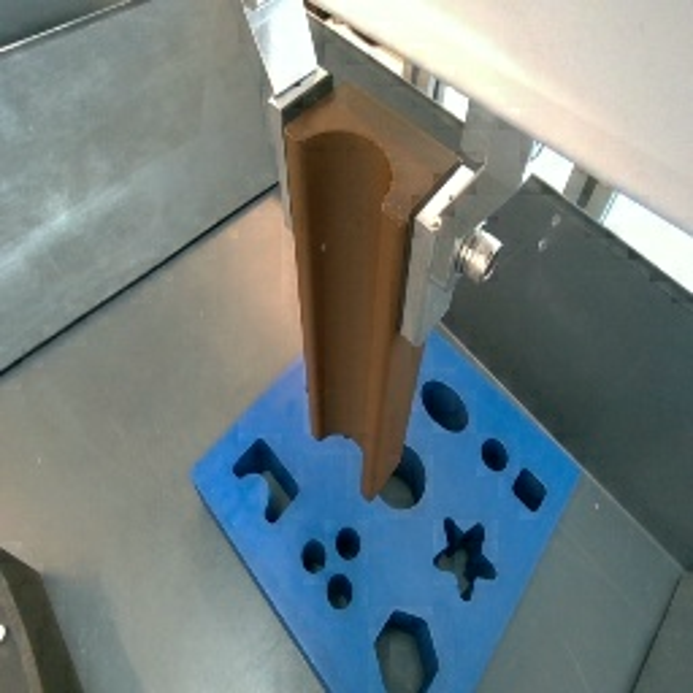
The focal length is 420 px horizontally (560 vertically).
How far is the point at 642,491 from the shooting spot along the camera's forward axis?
0.361 metres

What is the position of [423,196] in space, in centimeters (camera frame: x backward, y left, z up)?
(-10.7, -2.1, 2.9)

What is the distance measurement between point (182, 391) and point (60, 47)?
0.309 meters

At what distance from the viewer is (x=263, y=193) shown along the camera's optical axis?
0.555 metres

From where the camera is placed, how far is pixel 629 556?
36.0 cm

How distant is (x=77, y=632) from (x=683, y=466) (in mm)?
484

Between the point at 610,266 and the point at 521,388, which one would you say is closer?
the point at 610,266

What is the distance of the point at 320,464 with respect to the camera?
0.337 metres

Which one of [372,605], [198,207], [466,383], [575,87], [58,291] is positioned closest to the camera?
[575,87]

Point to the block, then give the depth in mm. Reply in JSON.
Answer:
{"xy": [353, 326], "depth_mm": 166}

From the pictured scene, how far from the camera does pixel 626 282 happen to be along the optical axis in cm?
32.0

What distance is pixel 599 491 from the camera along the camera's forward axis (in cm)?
38.5

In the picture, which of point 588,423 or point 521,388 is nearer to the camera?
point 588,423

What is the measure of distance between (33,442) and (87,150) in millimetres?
240

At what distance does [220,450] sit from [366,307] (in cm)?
22.4

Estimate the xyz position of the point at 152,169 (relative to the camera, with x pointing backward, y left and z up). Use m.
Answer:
(-0.491, 0.217, 0.155)

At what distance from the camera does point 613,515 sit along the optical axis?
1.233 feet

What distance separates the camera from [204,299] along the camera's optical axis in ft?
1.553
